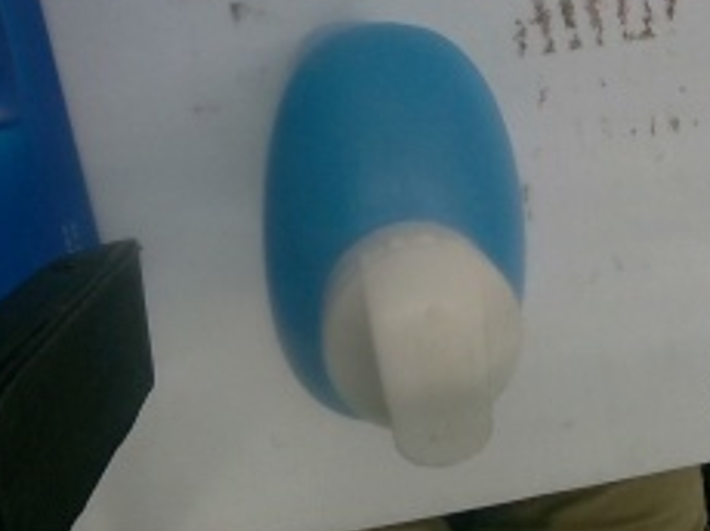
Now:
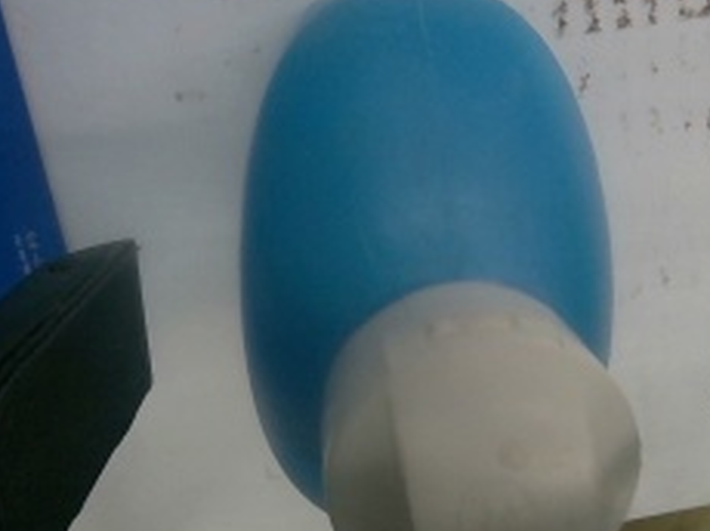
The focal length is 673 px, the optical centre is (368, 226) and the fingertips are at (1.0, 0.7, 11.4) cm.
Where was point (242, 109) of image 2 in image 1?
[252, 121]
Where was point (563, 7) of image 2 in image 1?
[523, 32]
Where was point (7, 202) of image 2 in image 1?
[56, 197]
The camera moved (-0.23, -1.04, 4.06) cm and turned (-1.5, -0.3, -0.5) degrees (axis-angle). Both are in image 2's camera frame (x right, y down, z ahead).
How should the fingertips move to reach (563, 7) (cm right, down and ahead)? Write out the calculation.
Match in image 1: (523, 32)
Lens distortion: small
With the camera's turn undone = (523, 32) rotated by (1.5, 0.3, 0.5) degrees = (530, 14)
Disparity in x = 530 - 563 = -33 px
Pixels from centre = 530 - 368 = 162 px
Depth = (focal length · move right - pixels from centre · move ahead) / disparity = (673 · (-0.23) - 162 · 4.06) / (-33) = (-154.79 - 657.72) / (-33) = -812.51 / (-33) = 24.6 cm
Right of the camera = (x - centre x) · depth / focal length = (563 - 368) · 24.6 / 673 = 7.1 cm
Down from the camera = (y - centre y) · depth / focal length = (7 - 226) · 24.6 / 673 = -8.0 cm
Offset = (right, down, depth) - fingertips = (7.1, -8.0, 24.6) - (1.0, 0.7, 11.4) = (6.1, -8.7, 13.2) cm
If I closed now, would that point be between the fingertips? no
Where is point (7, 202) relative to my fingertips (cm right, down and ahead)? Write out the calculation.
Match in image 1: (56, 197)
Lens distortion: small
With the camera's turn undone = (56, 197) rotated by (1.5, 0.3, 0.5) degrees = (60, 177)
Disparity in x = 60 - 7 = 53 px
Pixels from centre = 60 - 368 = -308 px
Depth = (focal length · move right - pixels from centre · move ahead) / disparity = (673 · (-0.23) - (-308) · 4.06) / 53 = (-154.79 - (-1250.48)) / 53 = 1095.69 / 53 = 20.7 cm
Right of the camera = (x - centre x) · depth / focal length = (7 - 368) · 20.7 / 673 = -11.1 cm
Down from the camera = (y - centre y) · depth / focal length = (202 - 226) · 20.7 / 673 = -0.7 cm
Offset = (right, down, depth) - fingertips = (-11.1, -0.7, 20.7) - (1.0, 0.7, 11.4) = (-12.1, -1.4, 9.3) cm
If I closed now, would that point be between the fingertips? no
